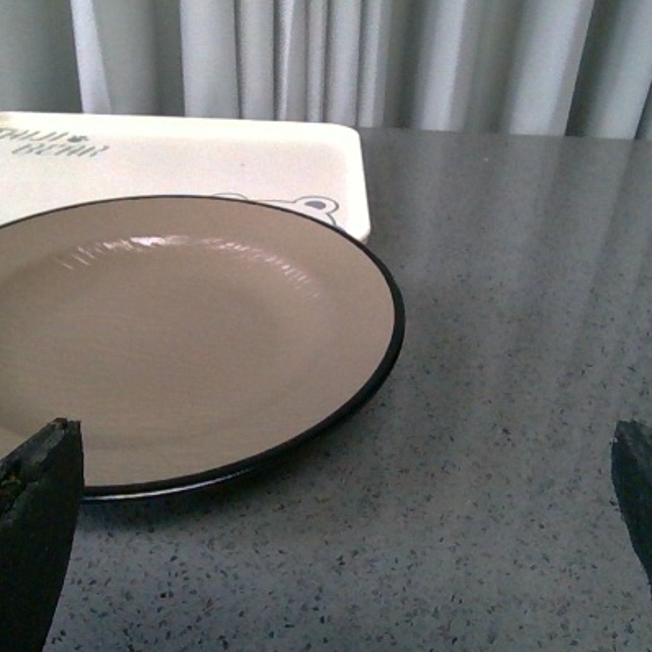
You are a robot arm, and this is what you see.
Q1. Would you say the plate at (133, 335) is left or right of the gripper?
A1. Left, no doubt.

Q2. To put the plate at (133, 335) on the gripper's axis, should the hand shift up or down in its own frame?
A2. It's down.

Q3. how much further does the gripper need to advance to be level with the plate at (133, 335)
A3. 18.9cm forward.

